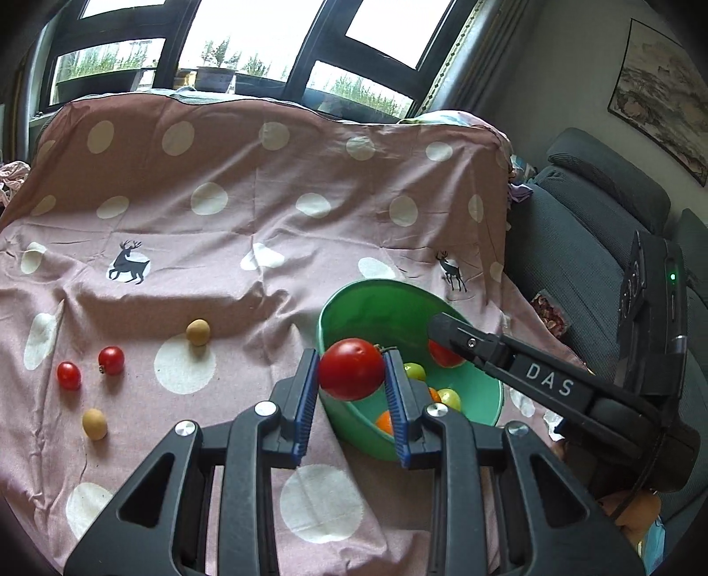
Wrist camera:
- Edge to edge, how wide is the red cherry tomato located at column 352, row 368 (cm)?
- I'd estimate 2.8 centimetres.
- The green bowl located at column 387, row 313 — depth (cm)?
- The green bowl located at column 387, row 313 sits about 33.7 centimetres away.
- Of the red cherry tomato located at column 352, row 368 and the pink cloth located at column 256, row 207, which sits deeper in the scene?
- The pink cloth sits farther back.
